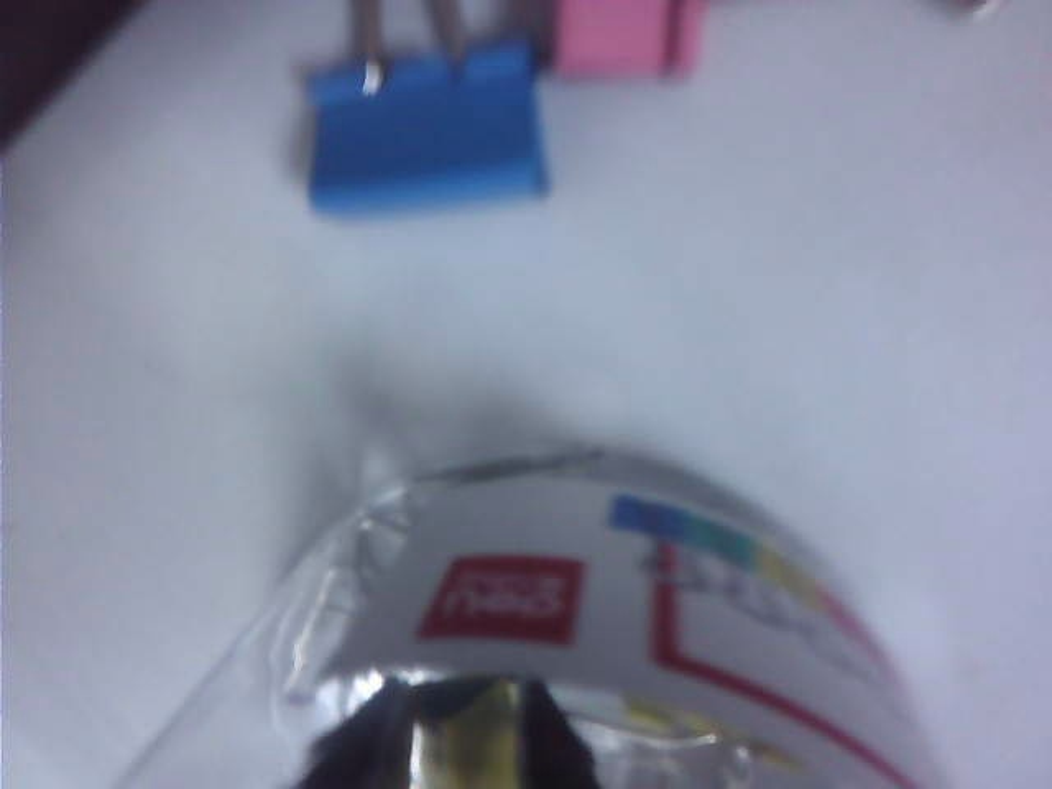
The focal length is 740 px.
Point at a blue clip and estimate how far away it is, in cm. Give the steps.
Location: (421, 130)
Opposite edges: (316, 140), (536, 115)
Apparent size = √((536 − 316)² + (140 − 115)²) = 221 px
Physical size ≈ 2.4 cm
Depth = focal length × physical size / apparent size = 740 × 2.4 / 221 = 8.0 cm
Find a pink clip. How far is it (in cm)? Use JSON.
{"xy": [604, 36], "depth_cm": 7.4}
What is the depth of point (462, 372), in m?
0.097
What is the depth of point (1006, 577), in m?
0.097
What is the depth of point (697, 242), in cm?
8.7
